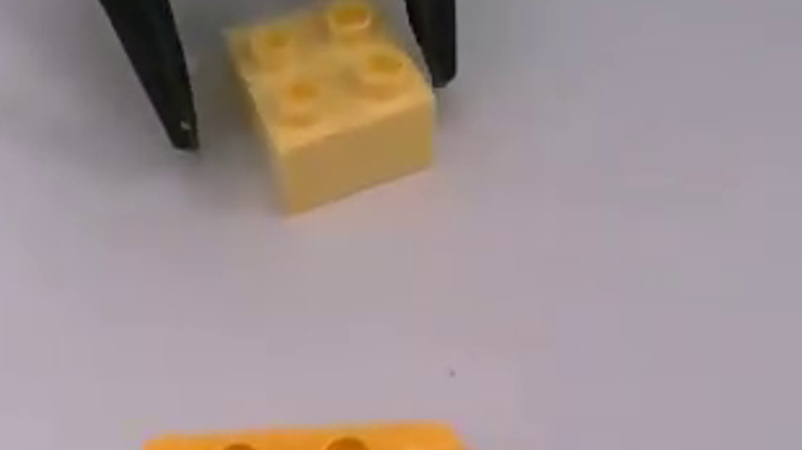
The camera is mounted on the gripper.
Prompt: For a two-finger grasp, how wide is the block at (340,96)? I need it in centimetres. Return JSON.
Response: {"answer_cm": 3.3}

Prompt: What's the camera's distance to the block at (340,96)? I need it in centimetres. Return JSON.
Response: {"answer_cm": 19.2}

